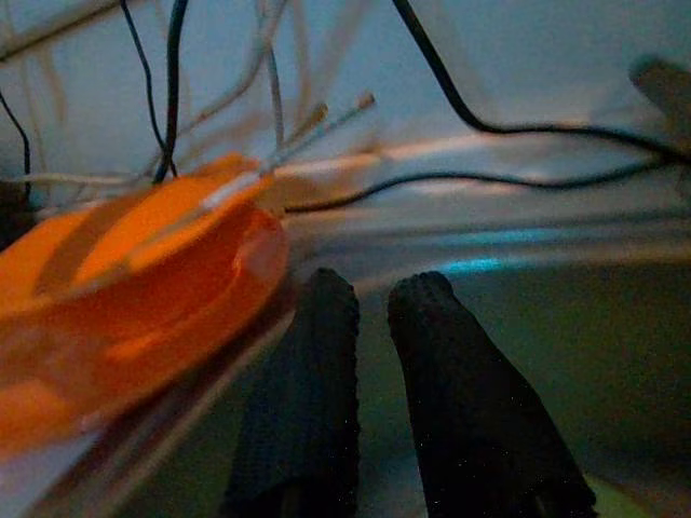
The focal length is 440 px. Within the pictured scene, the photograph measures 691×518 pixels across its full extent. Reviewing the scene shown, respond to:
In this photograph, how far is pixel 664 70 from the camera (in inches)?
7.24

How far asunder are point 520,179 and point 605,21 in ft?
0.324

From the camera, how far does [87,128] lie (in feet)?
1.432

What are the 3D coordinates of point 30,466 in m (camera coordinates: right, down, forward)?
(-0.137, 0.093, 0.188)

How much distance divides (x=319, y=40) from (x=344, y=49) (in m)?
0.021

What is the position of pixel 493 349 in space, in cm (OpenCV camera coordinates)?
(2.6, 1.7, 7.4)

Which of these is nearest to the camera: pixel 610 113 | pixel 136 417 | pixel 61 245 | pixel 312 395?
pixel 312 395

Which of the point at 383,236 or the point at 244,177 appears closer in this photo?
the point at 244,177

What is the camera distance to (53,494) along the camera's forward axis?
0.169m

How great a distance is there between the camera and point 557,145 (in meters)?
0.276

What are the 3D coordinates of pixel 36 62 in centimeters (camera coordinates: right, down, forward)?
(-30.1, -18.8, 42.0)

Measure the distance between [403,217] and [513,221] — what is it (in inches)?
2.99

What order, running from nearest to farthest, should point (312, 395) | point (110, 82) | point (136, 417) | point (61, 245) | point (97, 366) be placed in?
1. point (312, 395)
2. point (136, 417)
3. point (97, 366)
4. point (61, 245)
5. point (110, 82)

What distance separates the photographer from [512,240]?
244 mm

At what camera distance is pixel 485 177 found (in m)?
0.300

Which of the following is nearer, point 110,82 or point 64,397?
point 64,397

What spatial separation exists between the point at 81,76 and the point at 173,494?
0.394 meters

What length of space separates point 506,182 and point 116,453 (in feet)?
0.888

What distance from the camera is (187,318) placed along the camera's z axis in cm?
24.4

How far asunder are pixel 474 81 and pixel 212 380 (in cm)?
24.4

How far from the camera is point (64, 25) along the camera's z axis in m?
0.383

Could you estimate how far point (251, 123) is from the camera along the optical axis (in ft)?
1.186

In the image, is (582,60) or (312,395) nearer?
(312,395)
